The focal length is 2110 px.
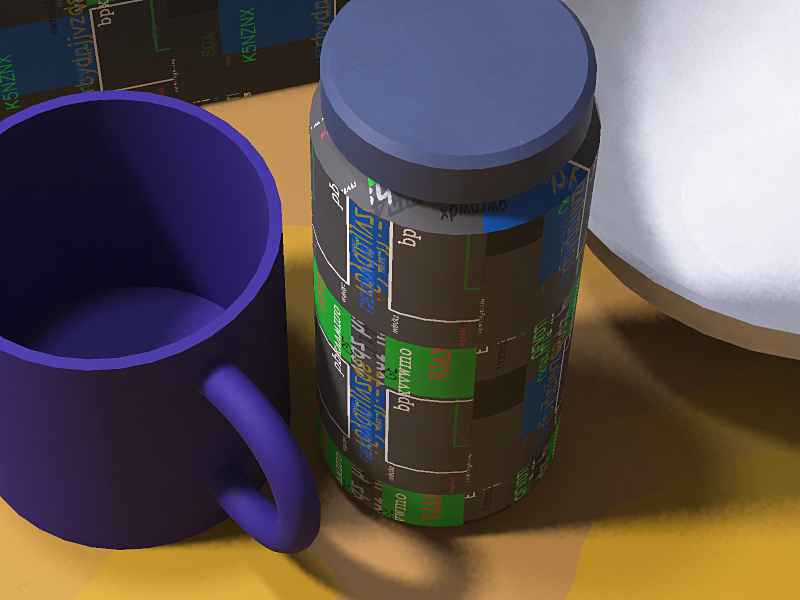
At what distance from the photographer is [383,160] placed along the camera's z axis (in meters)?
0.427

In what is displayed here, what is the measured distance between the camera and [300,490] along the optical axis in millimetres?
478

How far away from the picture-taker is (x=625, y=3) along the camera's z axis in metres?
0.605

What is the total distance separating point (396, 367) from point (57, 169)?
4.37 inches

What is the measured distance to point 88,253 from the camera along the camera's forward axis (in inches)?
22.13

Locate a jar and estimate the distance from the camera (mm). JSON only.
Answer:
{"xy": [448, 246], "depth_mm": 439}

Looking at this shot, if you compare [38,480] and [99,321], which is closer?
[38,480]

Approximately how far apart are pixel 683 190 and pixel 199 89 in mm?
143

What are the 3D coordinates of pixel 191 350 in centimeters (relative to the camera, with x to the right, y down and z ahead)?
(-4.7, 1.1, 47.4)

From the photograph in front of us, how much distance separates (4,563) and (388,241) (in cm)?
15.3

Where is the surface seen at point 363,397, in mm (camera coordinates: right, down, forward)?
(-9, 23, 497)

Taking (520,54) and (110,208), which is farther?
(110,208)

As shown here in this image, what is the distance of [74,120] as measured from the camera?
520 mm

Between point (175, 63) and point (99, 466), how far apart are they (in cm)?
14.8

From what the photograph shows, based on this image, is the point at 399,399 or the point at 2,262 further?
the point at 2,262

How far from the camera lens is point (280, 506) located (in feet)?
1.579

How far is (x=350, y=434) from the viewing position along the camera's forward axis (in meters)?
0.515

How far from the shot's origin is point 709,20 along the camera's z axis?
61.9cm
